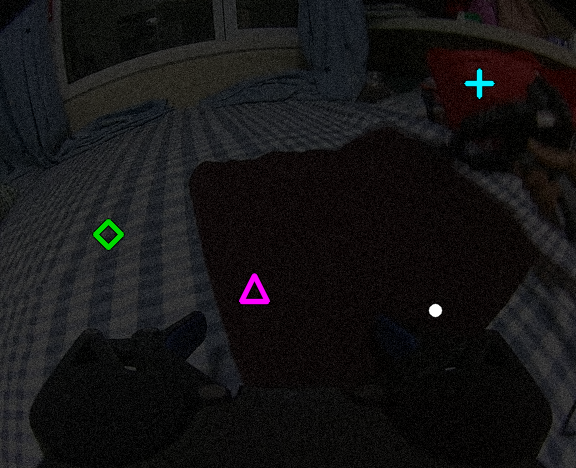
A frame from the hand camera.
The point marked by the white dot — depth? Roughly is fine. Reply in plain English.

The picture puts the point marked by the white dot at a depth of 6 inches.

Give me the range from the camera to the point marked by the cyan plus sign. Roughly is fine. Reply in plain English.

Seen from the camera, the point marked by the cyan plus sign lies at a depth of 15 inches.

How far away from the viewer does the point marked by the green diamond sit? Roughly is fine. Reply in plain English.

The range from the camera to the point marked by the green diamond is 12 inches.

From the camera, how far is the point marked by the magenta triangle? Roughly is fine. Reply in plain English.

The camera is separated from the point marked by the magenta triangle by 7 inches.

